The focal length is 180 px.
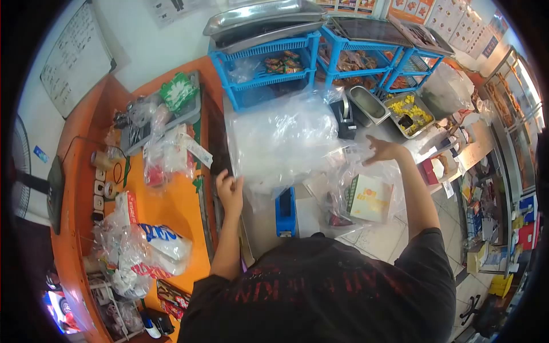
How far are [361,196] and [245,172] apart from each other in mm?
371

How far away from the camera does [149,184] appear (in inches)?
21.63

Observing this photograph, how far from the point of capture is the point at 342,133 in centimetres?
58.1

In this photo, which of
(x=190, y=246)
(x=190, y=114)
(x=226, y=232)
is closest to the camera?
(x=226, y=232)

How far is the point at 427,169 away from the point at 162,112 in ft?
3.615

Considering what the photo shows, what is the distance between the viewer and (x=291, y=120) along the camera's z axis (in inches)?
21.25

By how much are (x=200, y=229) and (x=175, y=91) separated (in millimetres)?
545

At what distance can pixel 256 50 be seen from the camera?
38.7 centimetres

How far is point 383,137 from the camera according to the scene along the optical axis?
0.630 meters

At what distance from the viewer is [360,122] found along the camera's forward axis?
583 mm

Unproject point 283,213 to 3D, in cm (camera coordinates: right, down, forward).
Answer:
(0.9, 12.2, 51.3)

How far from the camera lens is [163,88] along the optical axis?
1.910 ft

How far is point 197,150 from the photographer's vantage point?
0.617 meters

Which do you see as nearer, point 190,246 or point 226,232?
point 226,232

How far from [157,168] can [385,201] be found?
0.739 m

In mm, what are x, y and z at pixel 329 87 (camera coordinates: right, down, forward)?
(165, -289, 532)

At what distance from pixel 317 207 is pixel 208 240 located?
0.389m

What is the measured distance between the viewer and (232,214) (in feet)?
1.474

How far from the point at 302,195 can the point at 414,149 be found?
52.2cm

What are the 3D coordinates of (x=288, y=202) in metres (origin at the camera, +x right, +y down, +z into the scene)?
(0.022, 0.090, 0.520)

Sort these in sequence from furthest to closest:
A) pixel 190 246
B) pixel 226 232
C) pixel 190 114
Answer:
pixel 190 114 > pixel 190 246 > pixel 226 232
